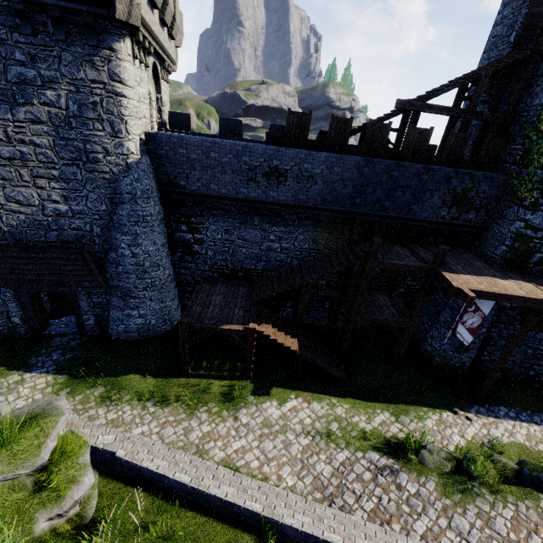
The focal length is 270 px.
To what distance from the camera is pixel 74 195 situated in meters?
11.9

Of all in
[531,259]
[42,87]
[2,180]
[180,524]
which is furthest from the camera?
[531,259]

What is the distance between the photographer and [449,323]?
14258 millimetres

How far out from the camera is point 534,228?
486 inches

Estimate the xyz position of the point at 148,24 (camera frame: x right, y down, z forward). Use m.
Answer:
(-4.91, -9.84, 10.80)

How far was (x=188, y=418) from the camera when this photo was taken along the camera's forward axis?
11.2m

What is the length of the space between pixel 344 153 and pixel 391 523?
14.7 metres

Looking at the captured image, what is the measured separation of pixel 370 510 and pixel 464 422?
21.4 feet

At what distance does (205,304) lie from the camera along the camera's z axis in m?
13.0

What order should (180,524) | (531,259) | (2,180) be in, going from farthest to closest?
(531,259), (2,180), (180,524)

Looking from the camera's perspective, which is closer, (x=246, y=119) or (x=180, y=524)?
(x=180, y=524)

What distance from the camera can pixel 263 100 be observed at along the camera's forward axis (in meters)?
76.9

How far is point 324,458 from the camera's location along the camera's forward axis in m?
10.1

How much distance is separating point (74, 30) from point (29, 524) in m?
13.8

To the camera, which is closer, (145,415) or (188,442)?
(188,442)

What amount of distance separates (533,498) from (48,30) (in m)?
22.1

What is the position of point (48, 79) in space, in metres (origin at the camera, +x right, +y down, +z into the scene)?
(-8.16, -7.04, 9.95)

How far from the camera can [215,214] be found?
48.6 ft

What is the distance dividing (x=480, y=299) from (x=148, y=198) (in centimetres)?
1510

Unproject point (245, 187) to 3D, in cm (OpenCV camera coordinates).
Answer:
(-130, -421, 1368)

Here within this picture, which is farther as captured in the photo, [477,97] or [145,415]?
[477,97]

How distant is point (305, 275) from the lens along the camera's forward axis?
13.1 meters

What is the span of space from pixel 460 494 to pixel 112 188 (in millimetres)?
17298
